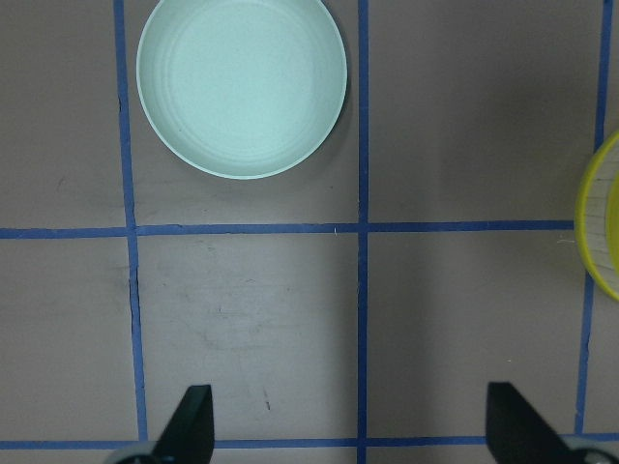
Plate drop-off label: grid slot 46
Q1. what's the real distance the green plate at <241, 86> to the point at <403, 47>
Tell me briefly.
A1. Best guess: 16.7 centimeters.

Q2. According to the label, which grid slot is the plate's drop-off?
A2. Grid slot 46

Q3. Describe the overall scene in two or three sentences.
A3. A pale, round plate sits on a grey surface marked with a grid of blue lines. Part of a yellow-green round object is visible at the right edge. Dark gripper fingers show at the bottom of the view.

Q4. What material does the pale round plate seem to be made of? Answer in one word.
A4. Plastic

Q5. Estimate the camera's range to the point at <304, 339>. Tell me briefly.
A5. Approximately 48.2 centimeters.

Q6. Can you tell how far the point at <494, 339> is from the camera? Tell me briefly.
A6. Looks like 48.3 centimeters.

Q7. Find the distance between the green plate at <241, 86> and the camera. Tell me briefly.
A7. Looks like 44.8 centimeters.

